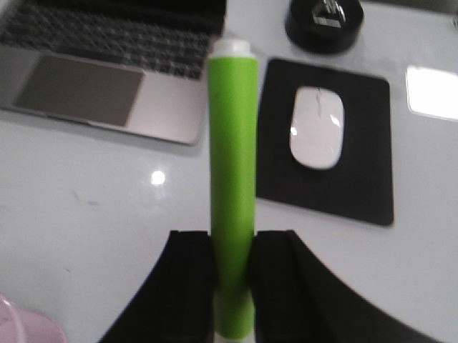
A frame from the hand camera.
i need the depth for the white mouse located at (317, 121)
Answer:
Approx. 411 mm
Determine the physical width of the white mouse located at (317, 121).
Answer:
Approx. 60 mm
